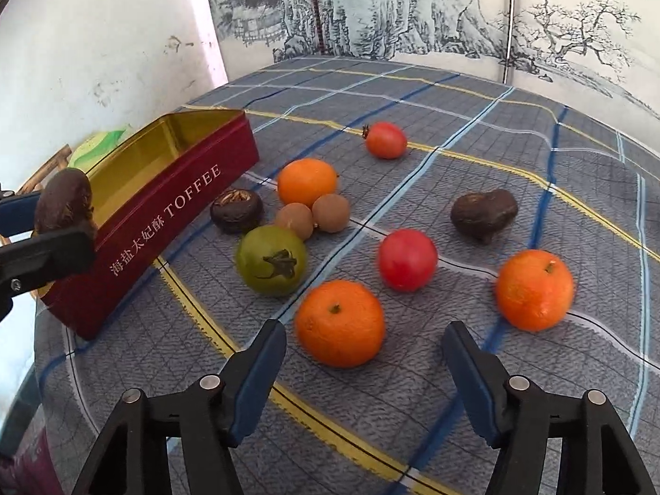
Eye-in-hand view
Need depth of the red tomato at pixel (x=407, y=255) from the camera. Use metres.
0.136 metres
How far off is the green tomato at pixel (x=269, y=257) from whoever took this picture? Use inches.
5.2 inches
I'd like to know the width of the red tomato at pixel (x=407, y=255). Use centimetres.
3.0 centimetres
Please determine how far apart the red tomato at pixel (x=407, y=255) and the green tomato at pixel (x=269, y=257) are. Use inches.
2.6 inches
